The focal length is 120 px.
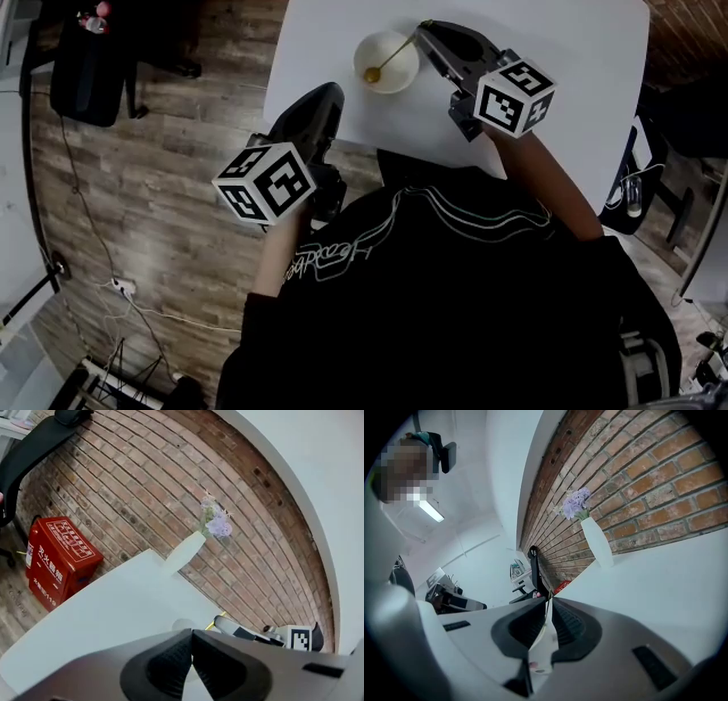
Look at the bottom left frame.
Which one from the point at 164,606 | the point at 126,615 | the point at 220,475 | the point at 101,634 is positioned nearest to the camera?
the point at 101,634

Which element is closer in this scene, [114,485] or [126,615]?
[126,615]

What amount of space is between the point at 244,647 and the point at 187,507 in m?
0.575

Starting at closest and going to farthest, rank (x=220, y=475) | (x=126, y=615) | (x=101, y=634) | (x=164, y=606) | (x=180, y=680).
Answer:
1. (x=180, y=680)
2. (x=101, y=634)
3. (x=126, y=615)
4. (x=164, y=606)
5. (x=220, y=475)

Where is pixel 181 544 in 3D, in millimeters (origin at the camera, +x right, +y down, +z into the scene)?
(-2, -42, 473)

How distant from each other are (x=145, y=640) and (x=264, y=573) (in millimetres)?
724

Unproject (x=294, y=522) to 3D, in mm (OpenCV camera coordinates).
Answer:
(607, -197, 533)

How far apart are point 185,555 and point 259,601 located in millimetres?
569

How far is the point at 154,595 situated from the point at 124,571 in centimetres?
11.3

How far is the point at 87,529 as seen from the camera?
2.033 feet

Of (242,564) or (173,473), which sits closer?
(173,473)

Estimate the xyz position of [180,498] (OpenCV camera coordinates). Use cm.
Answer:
(-0.8, -26.5, 55.7)

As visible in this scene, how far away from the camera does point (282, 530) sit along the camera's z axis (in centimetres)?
54.9

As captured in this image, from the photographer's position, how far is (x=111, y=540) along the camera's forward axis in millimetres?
624

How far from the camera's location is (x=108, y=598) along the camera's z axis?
234 mm

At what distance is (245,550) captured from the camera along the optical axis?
1.935 feet

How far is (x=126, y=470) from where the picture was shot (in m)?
0.541

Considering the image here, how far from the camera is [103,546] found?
634 millimetres

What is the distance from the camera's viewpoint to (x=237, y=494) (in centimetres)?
53.3

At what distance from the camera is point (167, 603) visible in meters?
0.374

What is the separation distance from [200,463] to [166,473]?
16.0cm

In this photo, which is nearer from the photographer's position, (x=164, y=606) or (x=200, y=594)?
(x=164, y=606)

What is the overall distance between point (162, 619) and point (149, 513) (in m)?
0.473
